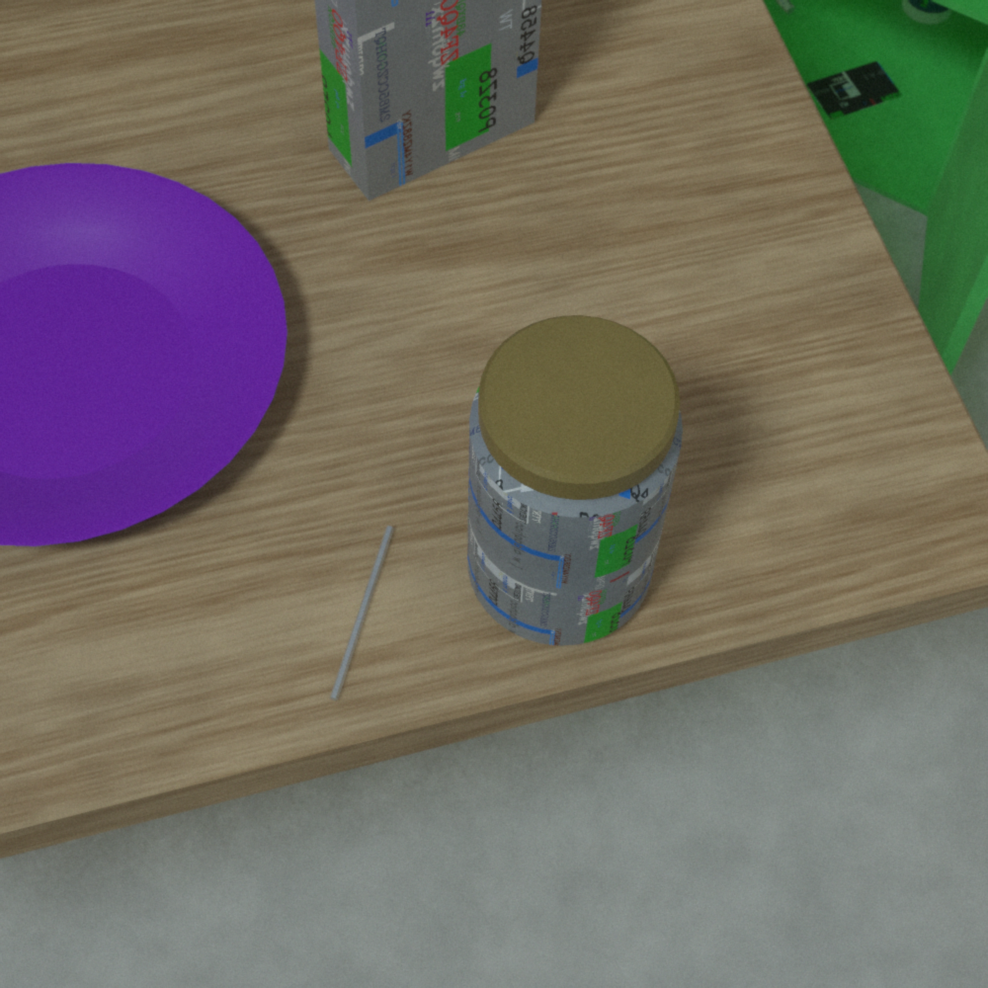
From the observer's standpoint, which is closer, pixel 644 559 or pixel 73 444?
pixel 644 559

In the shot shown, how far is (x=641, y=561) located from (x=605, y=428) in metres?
0.079

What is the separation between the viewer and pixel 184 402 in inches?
28.69

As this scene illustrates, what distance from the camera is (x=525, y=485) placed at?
0.577 metres

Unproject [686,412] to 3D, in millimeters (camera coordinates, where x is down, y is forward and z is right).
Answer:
(-36, 737, 86)

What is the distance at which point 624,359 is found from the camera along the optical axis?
0.589 m

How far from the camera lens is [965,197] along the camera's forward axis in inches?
56.56

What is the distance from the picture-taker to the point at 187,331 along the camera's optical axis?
2.455 ft

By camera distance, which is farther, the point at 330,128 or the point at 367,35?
the point at 330,128

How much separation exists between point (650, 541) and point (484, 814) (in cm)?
74.7

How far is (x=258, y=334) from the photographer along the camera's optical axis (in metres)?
0.730

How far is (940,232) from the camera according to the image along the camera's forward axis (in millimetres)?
1544

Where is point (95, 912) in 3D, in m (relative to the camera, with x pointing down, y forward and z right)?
(0.325, 1.286, -0.310)

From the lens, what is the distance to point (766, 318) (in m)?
0.763

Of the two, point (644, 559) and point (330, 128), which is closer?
point (644, 559)

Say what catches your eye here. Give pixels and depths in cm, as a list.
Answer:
- jar [570,477]: 56.5 cm

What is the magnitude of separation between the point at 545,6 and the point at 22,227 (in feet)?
0.963

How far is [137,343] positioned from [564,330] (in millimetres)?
238
